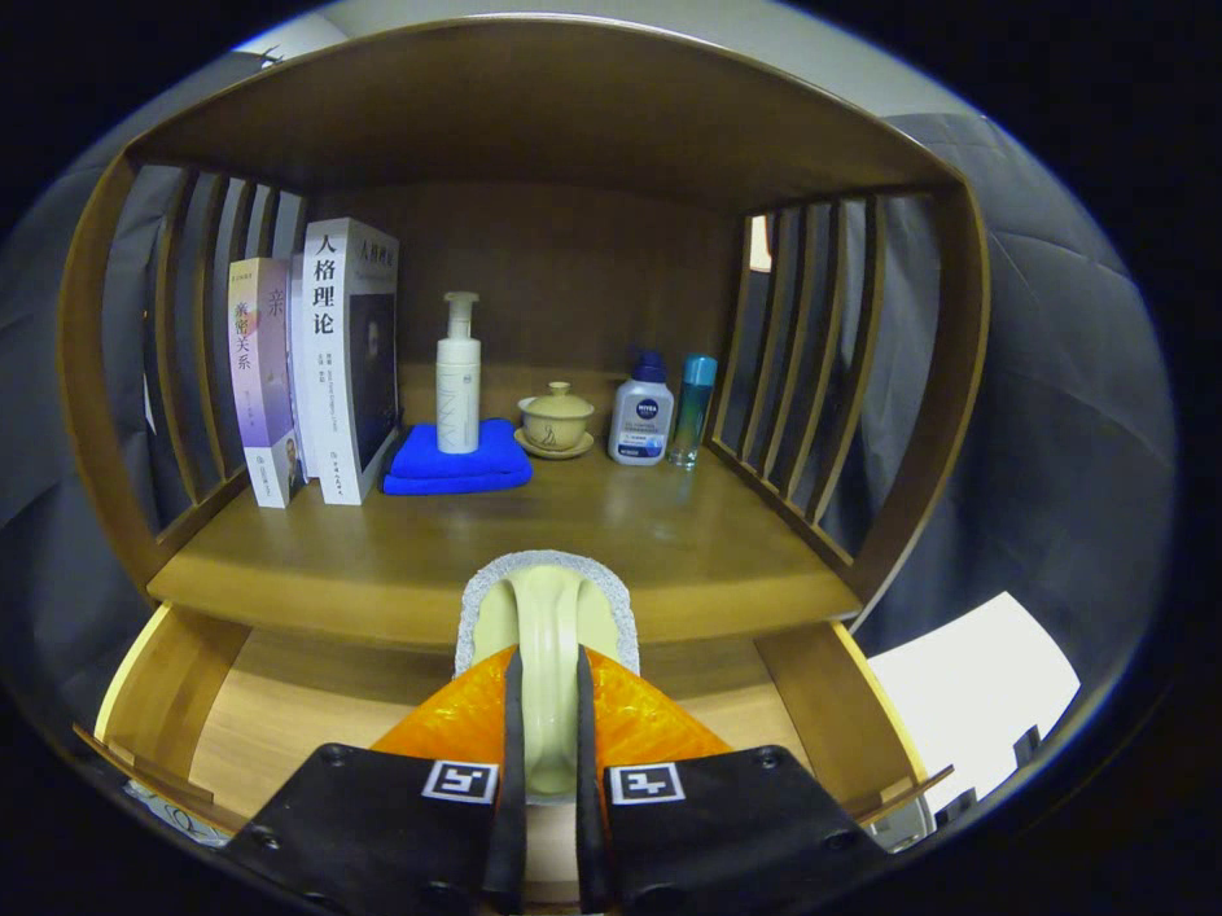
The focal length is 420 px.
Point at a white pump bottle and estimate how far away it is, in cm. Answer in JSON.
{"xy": [458, 376], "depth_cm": 37.3}
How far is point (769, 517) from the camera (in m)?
0.363
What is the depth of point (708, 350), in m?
0.483
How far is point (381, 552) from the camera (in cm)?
27.6
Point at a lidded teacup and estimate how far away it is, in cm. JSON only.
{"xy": [555, 421], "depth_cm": 41.5}
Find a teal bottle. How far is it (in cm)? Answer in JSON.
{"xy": [691, 408], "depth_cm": 43.1}
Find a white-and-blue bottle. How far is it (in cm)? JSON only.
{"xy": [639, 415], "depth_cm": 42.0}
